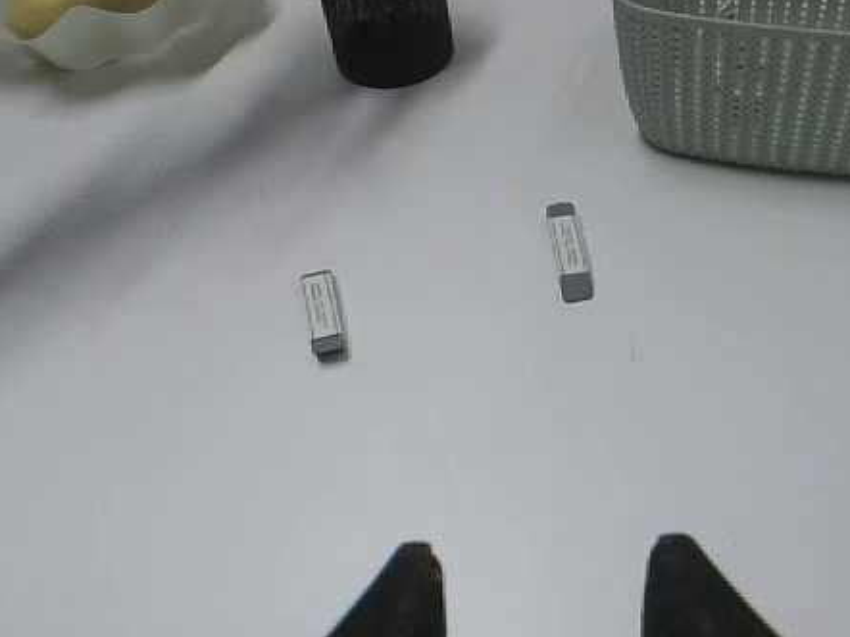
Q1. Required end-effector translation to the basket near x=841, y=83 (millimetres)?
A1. right 145, up 32 and forward 367

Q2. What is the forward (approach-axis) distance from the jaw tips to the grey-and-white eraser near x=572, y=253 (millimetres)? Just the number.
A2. 349

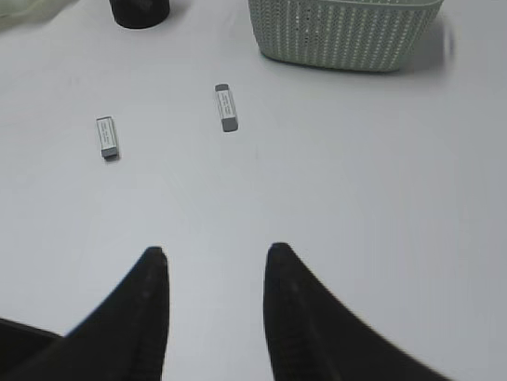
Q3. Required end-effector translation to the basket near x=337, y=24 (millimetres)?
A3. right 124, up 31 and forward 373

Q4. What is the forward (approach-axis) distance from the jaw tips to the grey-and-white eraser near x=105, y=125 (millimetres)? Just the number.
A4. 340

